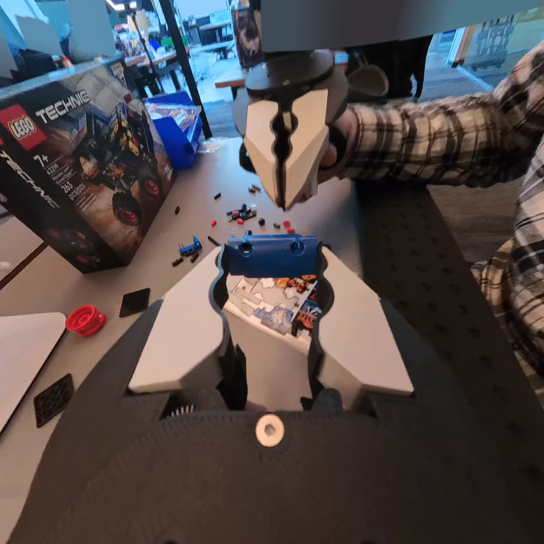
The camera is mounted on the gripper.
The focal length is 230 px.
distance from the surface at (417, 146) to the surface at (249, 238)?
It's about 26.0 cm.
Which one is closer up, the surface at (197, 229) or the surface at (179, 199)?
The surface at (197, 229) is closer to the camera.
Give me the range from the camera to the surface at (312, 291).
Close to 24.9 cm.
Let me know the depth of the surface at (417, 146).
Roughly 27.0 cm from the viewpoint.
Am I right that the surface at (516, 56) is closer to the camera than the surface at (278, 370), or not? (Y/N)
N
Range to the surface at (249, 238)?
About 14.2 cm.
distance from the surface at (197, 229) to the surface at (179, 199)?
Estimated: 11.1 cm.
